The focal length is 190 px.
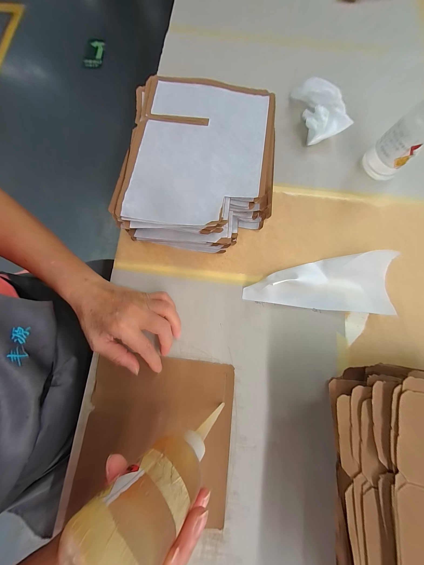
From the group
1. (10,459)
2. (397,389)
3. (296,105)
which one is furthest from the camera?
(296,105)

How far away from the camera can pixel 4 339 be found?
0.609 ft

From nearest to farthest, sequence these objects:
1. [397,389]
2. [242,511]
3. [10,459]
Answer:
[397,389] → [10,459] → [242,511]

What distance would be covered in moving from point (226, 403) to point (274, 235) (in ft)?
0.875

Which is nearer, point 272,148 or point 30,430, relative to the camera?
point 30,430

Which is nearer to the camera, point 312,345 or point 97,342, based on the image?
point 97,342

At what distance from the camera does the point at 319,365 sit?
277mm

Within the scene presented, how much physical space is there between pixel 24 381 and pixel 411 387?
0.368 m

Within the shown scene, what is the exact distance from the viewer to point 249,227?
322mm

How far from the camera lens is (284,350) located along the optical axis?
286 millimetres

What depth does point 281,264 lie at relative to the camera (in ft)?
1.018

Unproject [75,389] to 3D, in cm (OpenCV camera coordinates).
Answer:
(-21.2, 16.6, 29.8)

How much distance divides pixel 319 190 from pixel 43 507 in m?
0.714

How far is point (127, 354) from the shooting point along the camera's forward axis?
252 mm

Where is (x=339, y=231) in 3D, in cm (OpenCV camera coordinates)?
(21.2, -8.6, 32.1)

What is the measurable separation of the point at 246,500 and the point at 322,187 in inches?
18.81

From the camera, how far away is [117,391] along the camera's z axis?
0.267m

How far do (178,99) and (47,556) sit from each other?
57.9cm

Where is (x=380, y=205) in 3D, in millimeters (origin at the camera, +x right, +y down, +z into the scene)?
(290, -133, 330)

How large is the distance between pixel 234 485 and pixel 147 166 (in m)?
0.449

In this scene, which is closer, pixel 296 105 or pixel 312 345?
pixel 312 345

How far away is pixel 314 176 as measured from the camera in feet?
1.092

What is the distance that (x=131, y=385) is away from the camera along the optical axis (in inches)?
10.63
